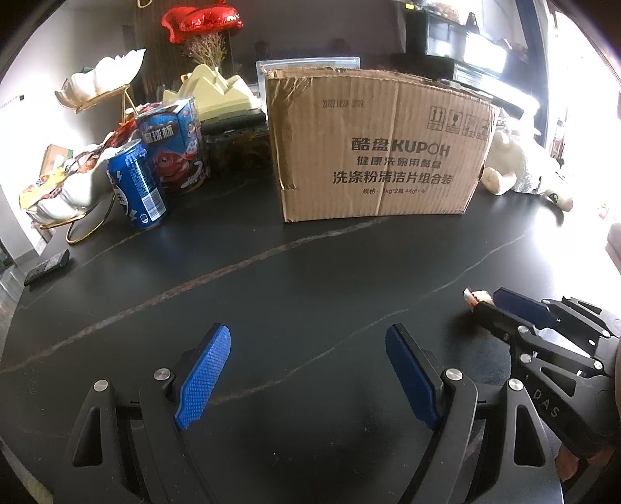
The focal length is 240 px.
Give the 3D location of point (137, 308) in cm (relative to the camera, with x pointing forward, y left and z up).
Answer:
(18.5, 16.5, -4.4)

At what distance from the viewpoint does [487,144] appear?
0.18 meters

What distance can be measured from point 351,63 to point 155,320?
0.52m

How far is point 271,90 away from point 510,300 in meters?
0.24

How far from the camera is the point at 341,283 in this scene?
199 millimetres

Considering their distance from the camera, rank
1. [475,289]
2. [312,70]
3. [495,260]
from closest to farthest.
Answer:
[475,289], [495,260], [312,70]

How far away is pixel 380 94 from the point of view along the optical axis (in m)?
0.15

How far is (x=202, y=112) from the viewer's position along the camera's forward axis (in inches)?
12.82

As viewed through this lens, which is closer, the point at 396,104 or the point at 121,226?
the point at 396,104

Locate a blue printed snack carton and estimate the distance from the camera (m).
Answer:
[176,146], 0.262 m

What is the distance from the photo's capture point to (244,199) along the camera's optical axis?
292mm

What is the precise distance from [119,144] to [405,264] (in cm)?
40.2

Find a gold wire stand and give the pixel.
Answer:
(99,230)

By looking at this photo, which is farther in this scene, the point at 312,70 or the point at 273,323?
the point at 312,70

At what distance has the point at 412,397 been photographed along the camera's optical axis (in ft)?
0.26

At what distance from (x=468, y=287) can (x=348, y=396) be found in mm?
149

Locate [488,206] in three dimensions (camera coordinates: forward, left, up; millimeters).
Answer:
(278, -273, 87)

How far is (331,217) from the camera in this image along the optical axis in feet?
0.82

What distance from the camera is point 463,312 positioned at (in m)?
0.17
